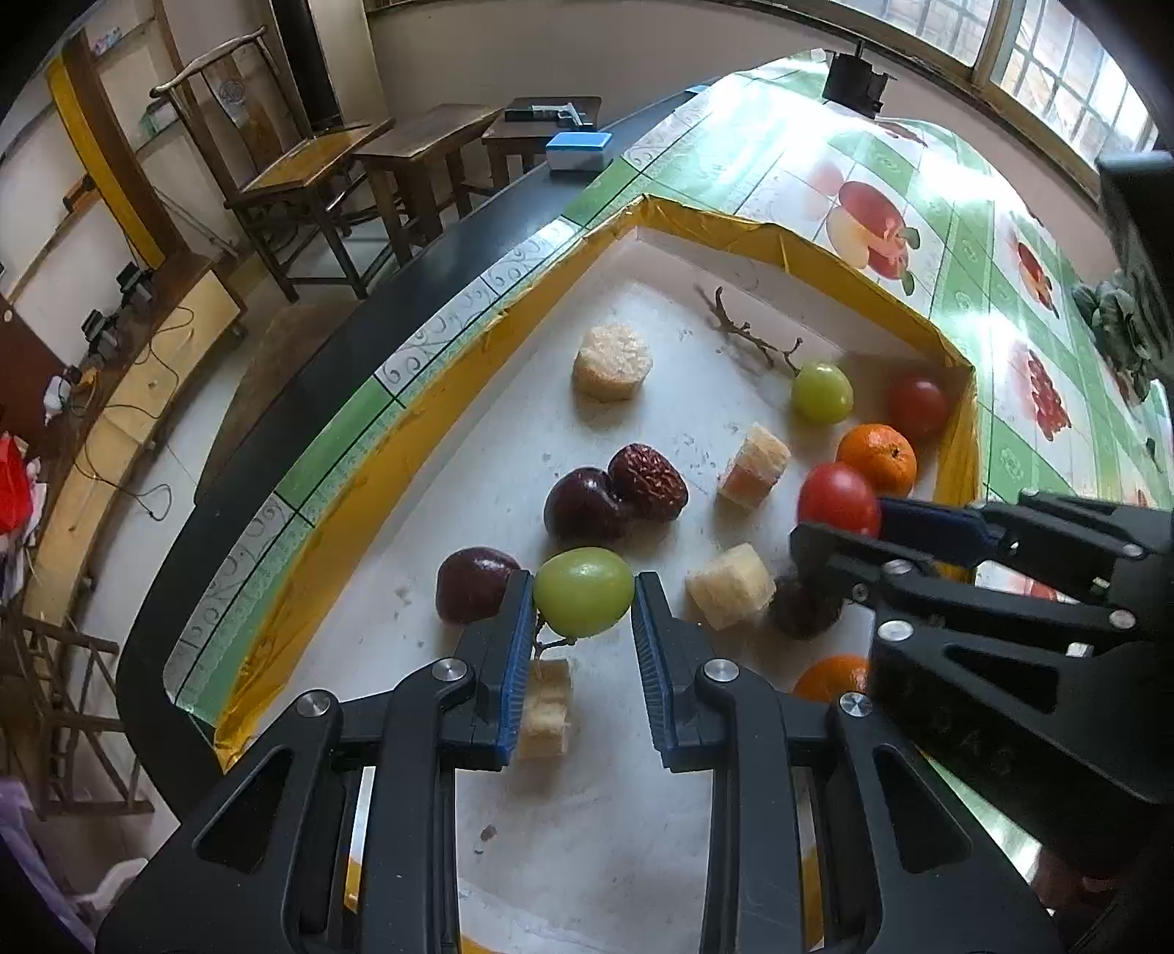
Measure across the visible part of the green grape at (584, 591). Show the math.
True size ≈ 2.2 cm
Opposite edges: (569, 551), (599, 631)
Size in pixels = sqrt((599 - 569)^2 + (631 - 551)^2) = 85 px
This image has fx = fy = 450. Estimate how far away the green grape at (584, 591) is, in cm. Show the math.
Depth = focal length * true size / size in pixels = 450 * 2.2 / 85 = 11.6 cm
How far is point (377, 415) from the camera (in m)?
0.158
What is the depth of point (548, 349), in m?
0.184
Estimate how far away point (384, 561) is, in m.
0.152
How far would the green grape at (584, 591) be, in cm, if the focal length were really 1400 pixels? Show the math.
Depth = focal length * true size / size in pixels = 1400 * 2.2 / 85 = 36.2 cm
